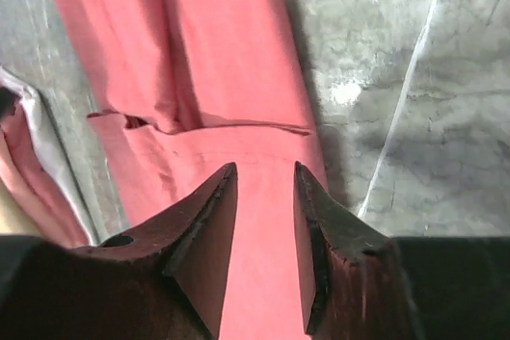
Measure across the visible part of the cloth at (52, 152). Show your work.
Physical span ≈ 27.3 cm
Opposite edges: (8, 72), (95, 231)
Span in pixels = sqrt((95 - 8)^2 + (231 - 72)^2) = 181 px
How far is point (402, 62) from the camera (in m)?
0.13
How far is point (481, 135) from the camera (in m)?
0.12
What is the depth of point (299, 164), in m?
0.15
